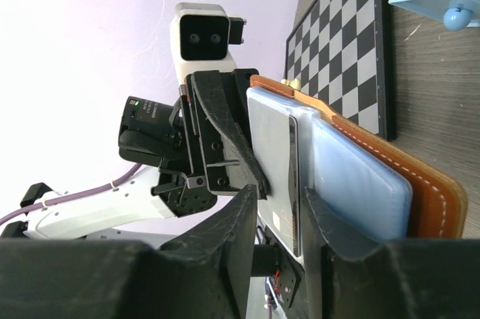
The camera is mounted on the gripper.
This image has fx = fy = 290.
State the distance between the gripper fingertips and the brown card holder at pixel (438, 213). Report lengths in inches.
3 in
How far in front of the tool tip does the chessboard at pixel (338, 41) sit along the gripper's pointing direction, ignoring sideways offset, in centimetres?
32 cm
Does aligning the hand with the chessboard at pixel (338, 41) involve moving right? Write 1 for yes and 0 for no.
1
